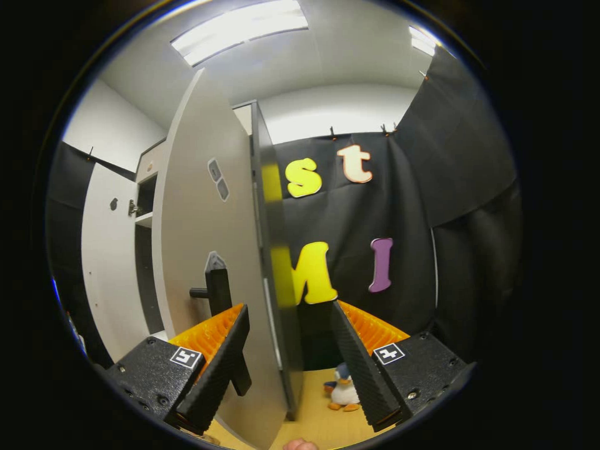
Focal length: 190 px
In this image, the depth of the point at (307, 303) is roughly 765 millimeters.
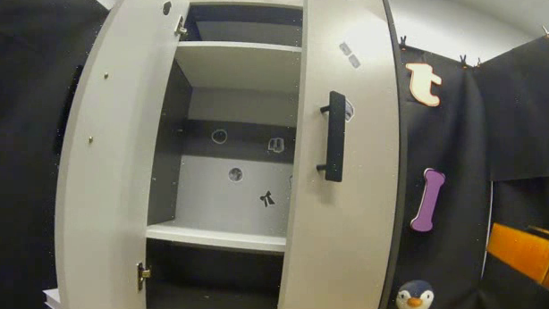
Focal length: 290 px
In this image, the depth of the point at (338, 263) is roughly 397 millimeters.
